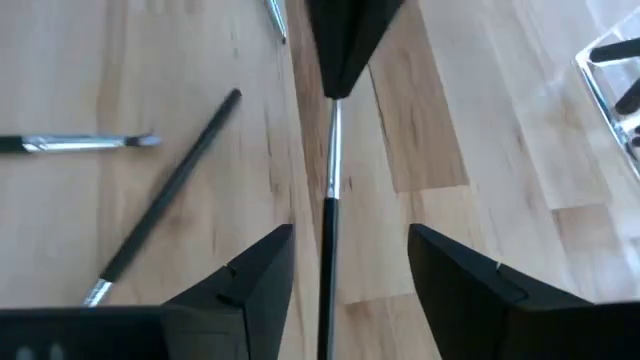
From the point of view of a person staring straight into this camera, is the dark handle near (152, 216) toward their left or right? Right
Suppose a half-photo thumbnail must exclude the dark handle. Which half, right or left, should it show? Right
